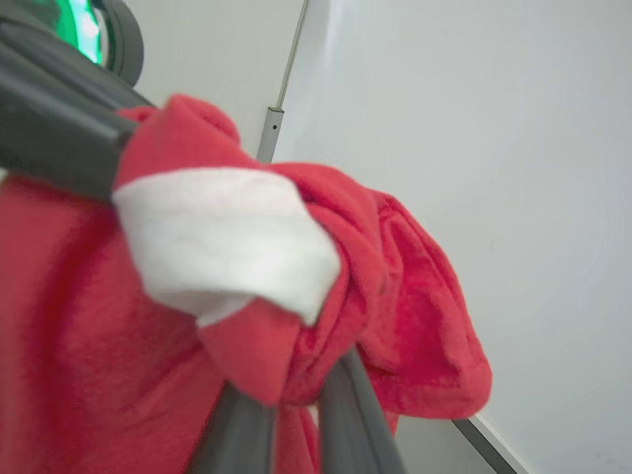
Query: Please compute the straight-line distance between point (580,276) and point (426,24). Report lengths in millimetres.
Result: ~455 millimetres
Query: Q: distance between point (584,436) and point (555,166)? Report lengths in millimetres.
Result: ~379 millimetres
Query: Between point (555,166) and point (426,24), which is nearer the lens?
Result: Point (555,166)
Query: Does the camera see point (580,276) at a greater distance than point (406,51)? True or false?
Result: False
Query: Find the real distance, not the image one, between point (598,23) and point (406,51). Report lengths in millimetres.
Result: ~272 millimetres
